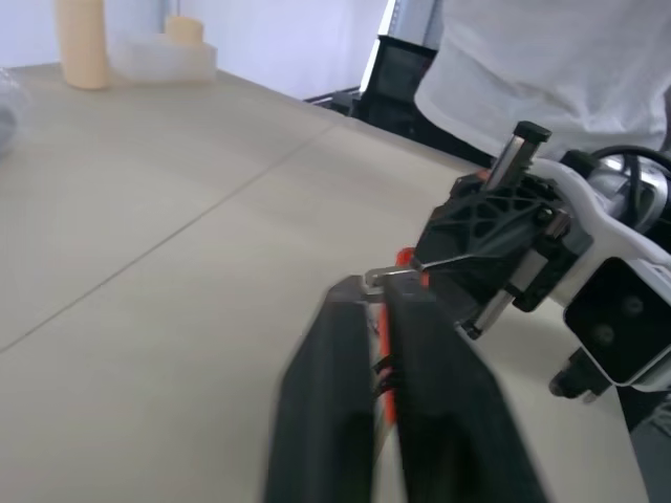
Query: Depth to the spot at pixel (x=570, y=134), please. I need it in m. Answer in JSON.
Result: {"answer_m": 0.625}
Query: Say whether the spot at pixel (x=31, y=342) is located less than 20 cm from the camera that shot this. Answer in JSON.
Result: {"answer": false}
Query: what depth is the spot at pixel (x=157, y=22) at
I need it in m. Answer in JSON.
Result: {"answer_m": 0.688}
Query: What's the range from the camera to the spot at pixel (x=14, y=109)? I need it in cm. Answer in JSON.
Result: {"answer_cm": 40.7}
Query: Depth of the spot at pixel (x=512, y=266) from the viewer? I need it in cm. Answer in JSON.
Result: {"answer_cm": 16.7}
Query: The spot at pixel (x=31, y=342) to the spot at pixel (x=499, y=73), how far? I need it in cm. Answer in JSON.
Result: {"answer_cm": 69.8}
